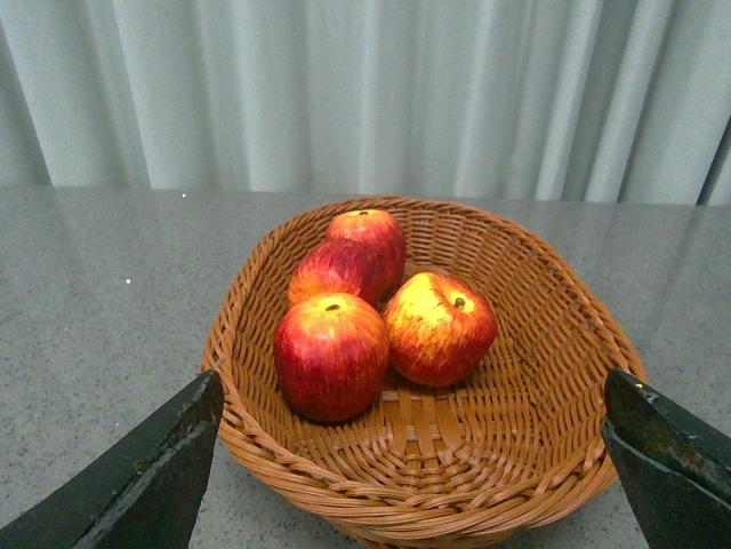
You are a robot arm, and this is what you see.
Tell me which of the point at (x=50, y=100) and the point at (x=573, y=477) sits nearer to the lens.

the point at (x=573, y=477)

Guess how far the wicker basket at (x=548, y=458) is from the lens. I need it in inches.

9.4 inches

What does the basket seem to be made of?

It seems to be made of woven wicker.

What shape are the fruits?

Roughly round

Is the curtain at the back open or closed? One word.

Closed

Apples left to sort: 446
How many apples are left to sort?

There are 446 apples left to sort.

